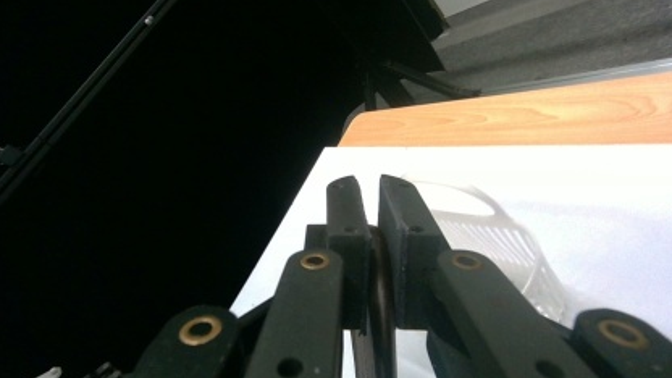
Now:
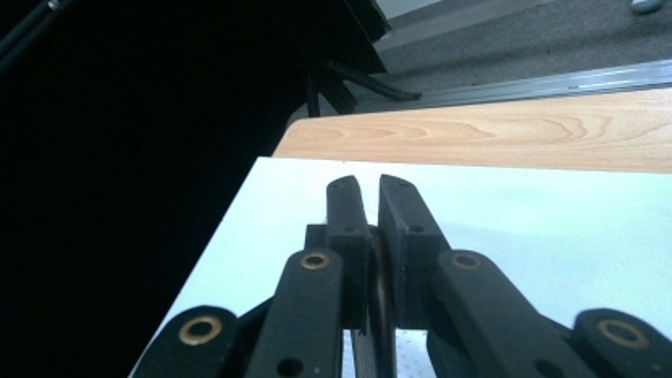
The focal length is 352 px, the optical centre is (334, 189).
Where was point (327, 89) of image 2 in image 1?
[384, 89]
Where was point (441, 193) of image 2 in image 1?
[503, 171]
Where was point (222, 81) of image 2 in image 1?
[285, 83]
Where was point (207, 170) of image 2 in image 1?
[271, 166]
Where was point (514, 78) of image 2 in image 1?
[583, 70]
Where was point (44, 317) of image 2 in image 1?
[135, 291]
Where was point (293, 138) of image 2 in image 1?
[356, 129]
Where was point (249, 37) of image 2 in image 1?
[311, 41]
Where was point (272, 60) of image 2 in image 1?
[331, 62]
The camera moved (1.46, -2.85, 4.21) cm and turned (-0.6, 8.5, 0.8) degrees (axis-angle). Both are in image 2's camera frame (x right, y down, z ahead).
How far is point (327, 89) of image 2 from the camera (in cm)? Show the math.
In image 1: (384, 89)
Lens distortion: small
Corrected for the turn = (384, 89) rotated by (0.6, -8.5, -0.8) degrees = (330, 86)
Shift in x = 330 - 327 = 3 px, too small to triangulate
Estimated depth ≈ 152.3 cm
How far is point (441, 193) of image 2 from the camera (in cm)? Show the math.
In image 1: (503, 171)
Lens distortion: small
Corrected for the turn = (503, 171) rotated by (0.6, -8.5, -0.8) degrees = (442, 167)
Shift in y = 167 - 193 = -26 px
Pixels from centre = 167 - 189 = -22 px
Depth = (focal length * move down - pixels from centre * move ahead) / shift = (352 * (-2.85) - (-22) * 4.21) / (-26) = (-1003.2 - (-92.62)) / (-26) = -910.58 / (-26) = 35.0 cm
